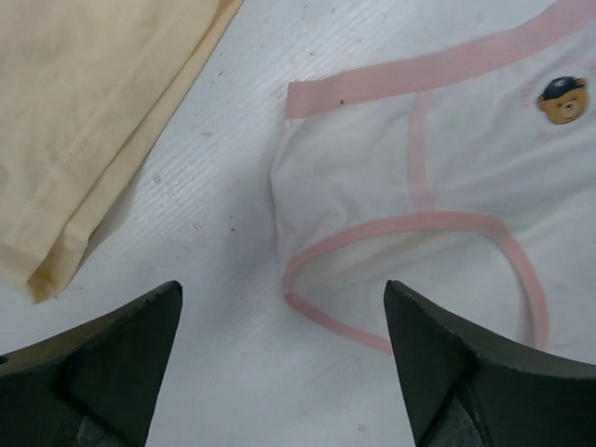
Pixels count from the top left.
(1) what's the forward distance to the beige underwear at (93, 112) from the fingertips along the tool axis
Solution: It's 66 millimeters.
(2) I need to center on the beige underwear at (93, 112). Shift left or right?
Solution: Left, no doubt.
